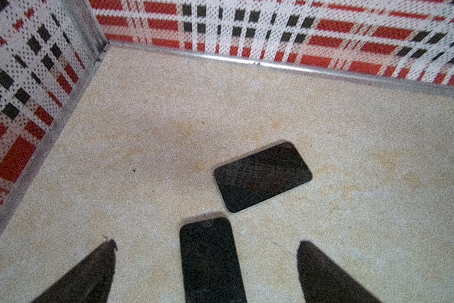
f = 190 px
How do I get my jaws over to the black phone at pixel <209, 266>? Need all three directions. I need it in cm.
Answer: right by 0.6 / down by 15.1 / forward by 9.0
